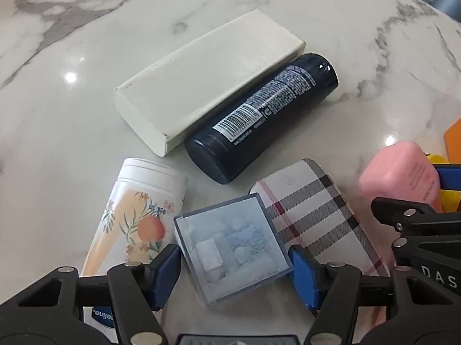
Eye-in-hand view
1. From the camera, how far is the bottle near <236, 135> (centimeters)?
Somewhere near 18.5 cm.
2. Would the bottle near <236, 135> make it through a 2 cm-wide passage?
No
